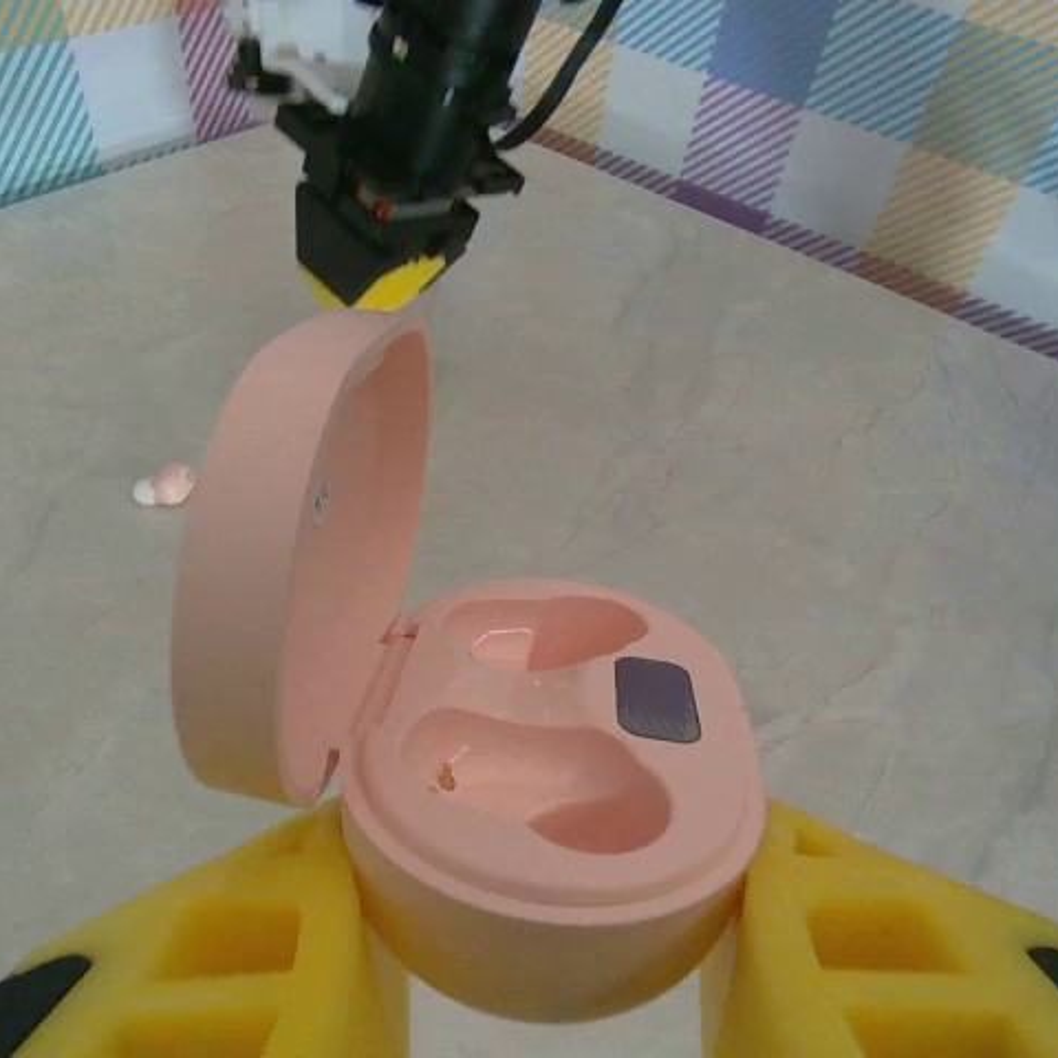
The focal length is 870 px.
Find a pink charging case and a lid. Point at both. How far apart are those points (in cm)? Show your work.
Pink charging case: pixel (549, 761), depth ≈ 8.3 cm
Lid: pixel (285, 574), depth ≈ 5.7 cm
Difference in the image plane ≈ 2.6 cm
Depth difference = 8.3 - 5.7 = 2.6 cm
Straight-line distance = sqrt(difference in the image plane^2 + depth difference^2) = sqrt(2.6^2 + 2.6^2) = 3.7 cm
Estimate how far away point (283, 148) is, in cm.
67.1
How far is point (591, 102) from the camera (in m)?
0.78
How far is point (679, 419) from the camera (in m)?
0.50
